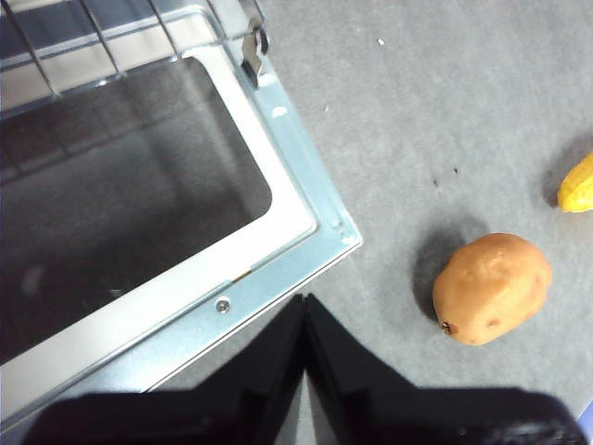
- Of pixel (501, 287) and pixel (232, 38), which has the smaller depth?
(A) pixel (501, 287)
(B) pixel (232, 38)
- B
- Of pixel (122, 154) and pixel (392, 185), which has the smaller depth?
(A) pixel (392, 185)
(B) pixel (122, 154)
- B
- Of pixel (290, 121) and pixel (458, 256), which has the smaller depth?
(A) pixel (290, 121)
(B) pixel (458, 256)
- A
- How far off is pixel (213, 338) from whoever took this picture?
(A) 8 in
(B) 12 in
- A
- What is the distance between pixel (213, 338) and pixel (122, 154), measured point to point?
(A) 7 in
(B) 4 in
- B
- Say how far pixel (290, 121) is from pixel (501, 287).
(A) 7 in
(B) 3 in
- A
